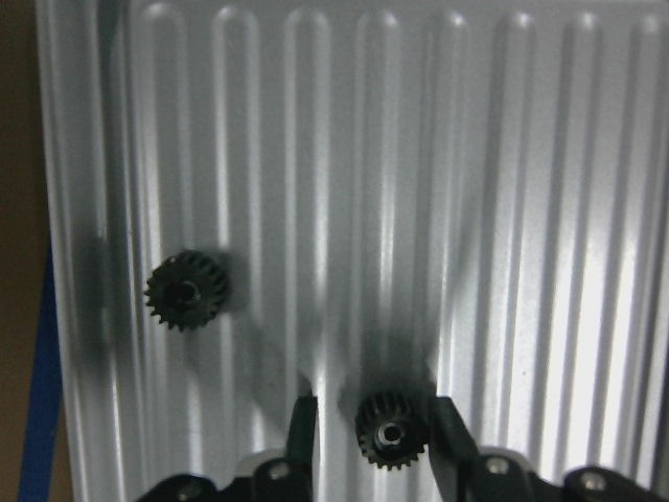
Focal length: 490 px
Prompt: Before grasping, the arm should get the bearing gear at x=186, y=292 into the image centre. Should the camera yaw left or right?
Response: left

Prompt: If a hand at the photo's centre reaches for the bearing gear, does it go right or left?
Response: left

